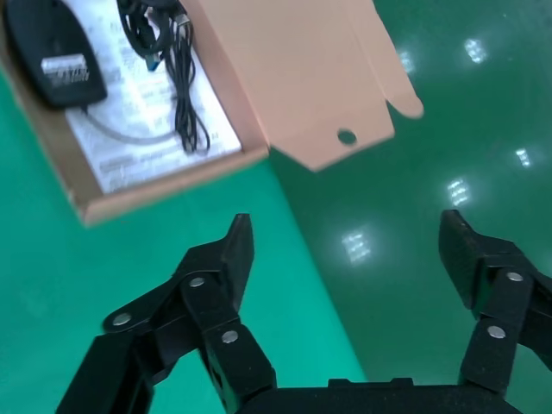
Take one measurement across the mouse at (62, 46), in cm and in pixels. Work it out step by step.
Actual size ~ 6.1 cm
Opposite edges: (21, 65), (86, 36)
Apparent size = sqrt((86 - 21)**2 + (65 - 36)**2) = 71 px
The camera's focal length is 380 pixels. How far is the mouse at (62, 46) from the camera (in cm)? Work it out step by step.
Distance from the camera = focal length * actual size / apparent size = 380 * 6.1 / 71 = 32.6 cm
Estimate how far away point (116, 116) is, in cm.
36.2
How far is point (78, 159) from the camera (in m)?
0.336
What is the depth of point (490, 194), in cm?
66.1
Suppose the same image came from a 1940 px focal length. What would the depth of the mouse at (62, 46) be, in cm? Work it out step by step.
Distance from the camera = focal length * actual size / apparent size = 1940 * 6.1 / 71 = 166.7 cm
